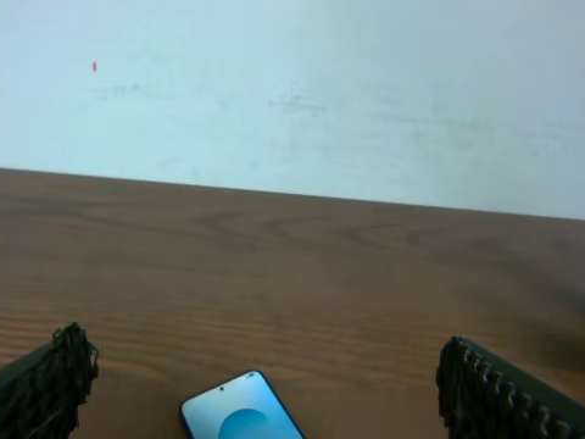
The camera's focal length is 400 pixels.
Which one is closer to the lens, point x=149, y=220 or the phone seen at x=246, y=410, in this image?
The phone seen at x=246, y=410.
I want to know how far point x=546, y=161 is from point x=344, y=143.
33.5 cm.
Let me know the depth of point x=159, y=46.
52.1 cm.
Roughly how far is point x=159, y=46 from point x=574, y=165 in the actual scene?
67.0 cm.
From the camera, how far is point x=413, y=277?
50.6 cm.
camera to point x=347, y=181 distance pls
64.3 cm.
What's the depth of point x=546, y=161 in this frame?
66.1 cm.
i need the depth for point x=344, y=143
61.0 cm.
